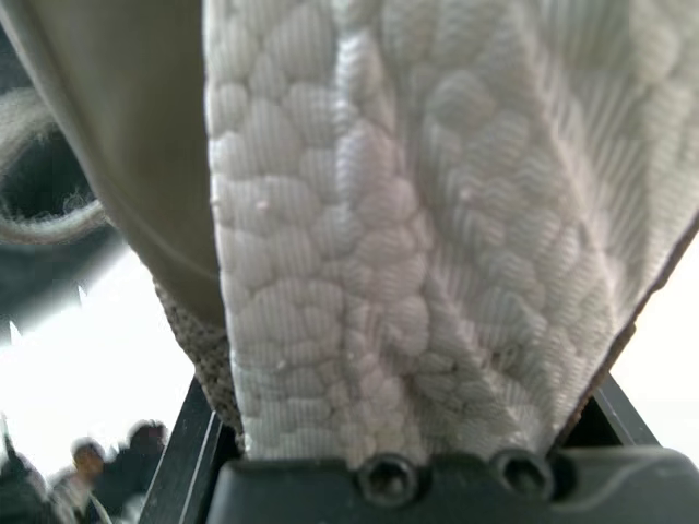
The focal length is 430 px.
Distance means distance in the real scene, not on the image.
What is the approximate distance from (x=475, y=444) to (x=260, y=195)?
0.171ft

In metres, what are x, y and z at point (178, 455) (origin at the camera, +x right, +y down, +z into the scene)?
(-0.027, 0.032, 0.069)

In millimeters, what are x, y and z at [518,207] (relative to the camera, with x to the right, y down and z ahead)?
(25, -8, 62)

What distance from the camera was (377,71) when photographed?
57mm

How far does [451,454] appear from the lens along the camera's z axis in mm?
57

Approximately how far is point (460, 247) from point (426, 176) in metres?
0.012

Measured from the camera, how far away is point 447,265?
0.067 m

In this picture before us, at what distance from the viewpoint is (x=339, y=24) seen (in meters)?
0.055

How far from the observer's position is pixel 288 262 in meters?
0.064

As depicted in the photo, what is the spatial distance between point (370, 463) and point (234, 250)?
3.6 cm

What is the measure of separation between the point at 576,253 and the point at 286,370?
49 millimetres

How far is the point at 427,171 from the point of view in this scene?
6.1 centimetres

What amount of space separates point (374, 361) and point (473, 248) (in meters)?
0.024

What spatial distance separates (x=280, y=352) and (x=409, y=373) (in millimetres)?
22

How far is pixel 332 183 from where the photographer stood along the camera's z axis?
0.061 metres

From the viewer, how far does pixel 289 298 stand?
2.58 inches

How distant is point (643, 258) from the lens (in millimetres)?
70

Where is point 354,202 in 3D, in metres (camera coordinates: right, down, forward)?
(0.001, -0.009, 0.062)
